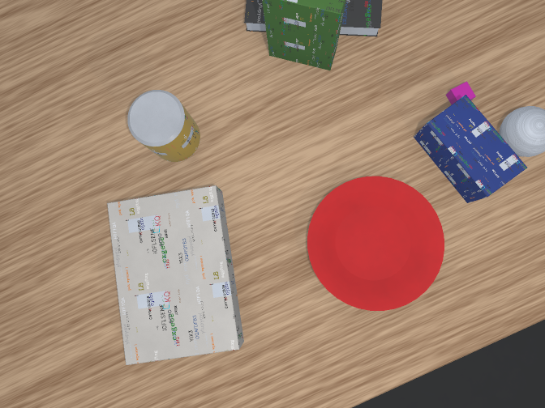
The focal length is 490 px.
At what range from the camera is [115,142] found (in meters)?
0.72

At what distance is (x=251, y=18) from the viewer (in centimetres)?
70.2

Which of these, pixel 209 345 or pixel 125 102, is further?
pixel 125 102

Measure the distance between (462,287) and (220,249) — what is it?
0.33m

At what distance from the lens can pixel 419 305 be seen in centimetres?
67.5

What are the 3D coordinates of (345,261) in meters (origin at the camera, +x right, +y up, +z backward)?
(0.101, -0.081, -0.682)

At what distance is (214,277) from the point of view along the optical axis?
2.074ft

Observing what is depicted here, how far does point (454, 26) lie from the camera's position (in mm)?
715

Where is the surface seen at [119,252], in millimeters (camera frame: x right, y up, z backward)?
(-204, -64, -641)

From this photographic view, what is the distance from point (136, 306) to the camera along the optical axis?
633 millimetres

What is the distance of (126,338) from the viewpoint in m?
0.63

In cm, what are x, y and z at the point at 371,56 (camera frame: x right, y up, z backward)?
(14.4, 21.5, -71.6)

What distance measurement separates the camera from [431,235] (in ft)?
2.19

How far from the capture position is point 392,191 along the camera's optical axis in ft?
2.22

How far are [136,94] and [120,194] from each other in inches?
6.06

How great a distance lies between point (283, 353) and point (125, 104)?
0.43 meters

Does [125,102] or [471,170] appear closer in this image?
[471,170]

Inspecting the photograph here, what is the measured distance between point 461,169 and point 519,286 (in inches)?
7.31

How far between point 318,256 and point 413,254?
13.0 cm

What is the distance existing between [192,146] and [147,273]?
0.19m
